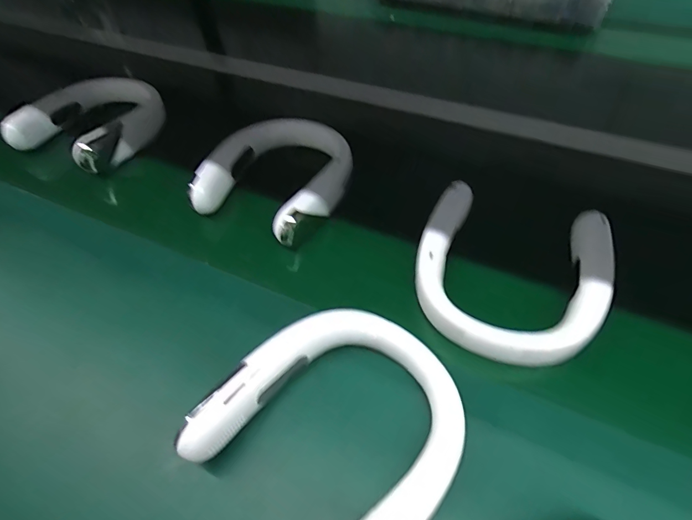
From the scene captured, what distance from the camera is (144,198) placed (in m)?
0.719

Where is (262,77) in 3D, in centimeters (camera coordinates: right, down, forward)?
(-28.6, -62.5, 142.8)

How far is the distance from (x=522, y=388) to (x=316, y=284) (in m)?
0.694

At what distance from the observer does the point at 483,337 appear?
1.264 ft

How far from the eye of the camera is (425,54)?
1021mm

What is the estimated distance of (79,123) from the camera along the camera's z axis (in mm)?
719

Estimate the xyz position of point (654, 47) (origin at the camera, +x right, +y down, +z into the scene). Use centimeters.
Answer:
(83.6, -57.5, 112.7)

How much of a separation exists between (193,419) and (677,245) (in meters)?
0.752

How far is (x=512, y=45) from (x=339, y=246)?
61.7 centimetres

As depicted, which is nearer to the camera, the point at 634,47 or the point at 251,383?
the point at 251,383

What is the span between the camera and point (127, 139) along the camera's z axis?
638mm

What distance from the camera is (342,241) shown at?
1.075 meters

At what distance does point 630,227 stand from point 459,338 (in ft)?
1.719

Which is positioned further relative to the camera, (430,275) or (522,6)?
(522,6)

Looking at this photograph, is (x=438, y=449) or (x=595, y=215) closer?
(x=438, y=449)

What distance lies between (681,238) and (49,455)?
4.204ft

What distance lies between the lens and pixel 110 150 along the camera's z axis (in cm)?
62.0

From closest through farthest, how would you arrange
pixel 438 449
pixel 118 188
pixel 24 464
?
pixel 438 449, pixel 118 188, pixel 24 464

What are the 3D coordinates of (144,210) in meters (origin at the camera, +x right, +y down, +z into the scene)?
(-0.359, -0.087, 0.740)

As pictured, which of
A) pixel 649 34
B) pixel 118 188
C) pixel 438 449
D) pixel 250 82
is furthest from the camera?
pixel 250 82

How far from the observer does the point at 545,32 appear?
946mm

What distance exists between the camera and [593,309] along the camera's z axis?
1.299ft

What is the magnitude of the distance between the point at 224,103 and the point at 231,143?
1.101 m
